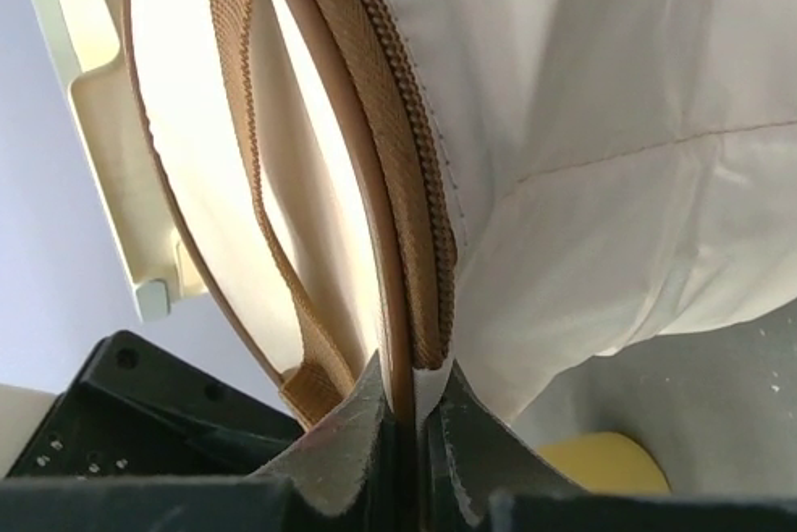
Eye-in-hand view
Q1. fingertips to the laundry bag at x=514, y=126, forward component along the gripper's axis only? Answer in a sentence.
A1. The along-axis distance from the fingertips to the laundry bag works out to 1.4 centimetres.

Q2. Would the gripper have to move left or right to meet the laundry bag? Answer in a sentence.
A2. With respect to the fingers, the laundry bag is located on the right.

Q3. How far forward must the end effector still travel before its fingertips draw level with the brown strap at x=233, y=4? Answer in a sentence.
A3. Along the tool axis, the brown strap at x=233, y=4 sits beyond the tool tip by 5.1 centimetres.

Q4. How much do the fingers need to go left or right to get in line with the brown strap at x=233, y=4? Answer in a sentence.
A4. The lateral shift required before the jaws line up with the brown strap at x=233, y=4 is 3.9 centimetres to the left.

